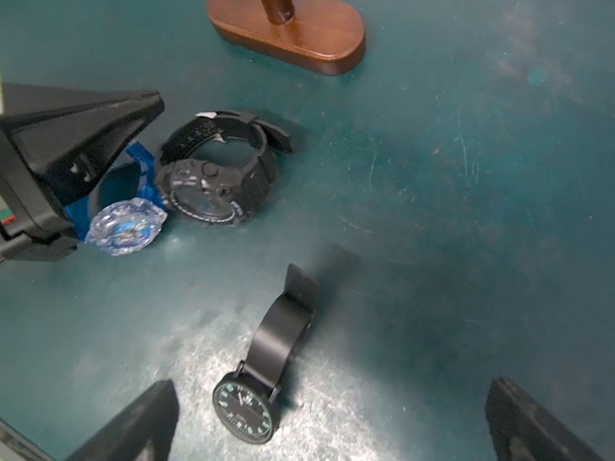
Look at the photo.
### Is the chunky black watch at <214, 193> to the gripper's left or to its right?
left

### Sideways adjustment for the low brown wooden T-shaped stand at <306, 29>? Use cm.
left by 1.8 centimetres

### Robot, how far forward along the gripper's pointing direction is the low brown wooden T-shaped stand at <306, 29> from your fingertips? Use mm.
around 201 millimetres

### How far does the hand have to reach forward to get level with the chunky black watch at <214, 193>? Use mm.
around 103 millimetres

